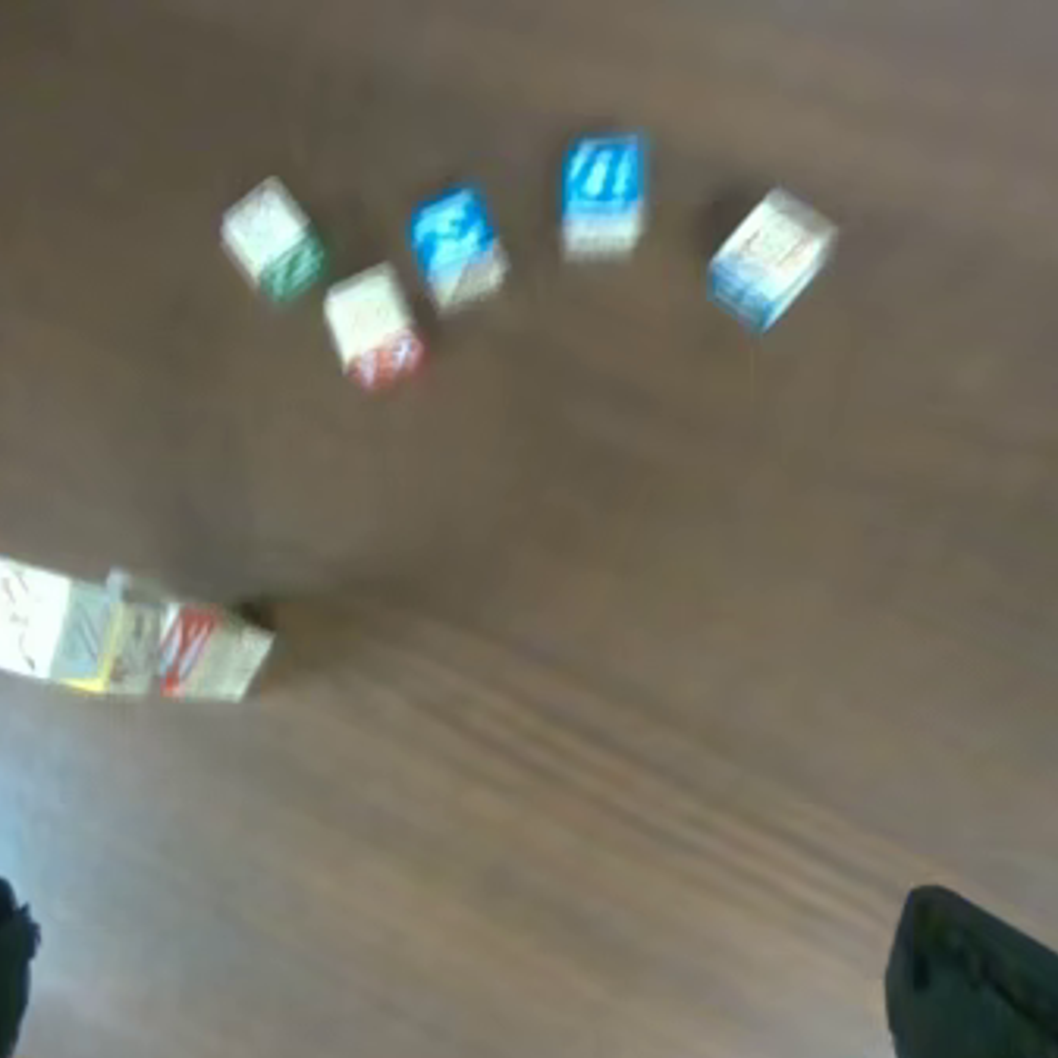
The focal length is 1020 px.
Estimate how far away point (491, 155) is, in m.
0.47
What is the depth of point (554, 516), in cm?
42.9
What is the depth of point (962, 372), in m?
0.41
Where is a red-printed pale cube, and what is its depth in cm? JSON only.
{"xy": [368, 312], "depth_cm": 43.0}
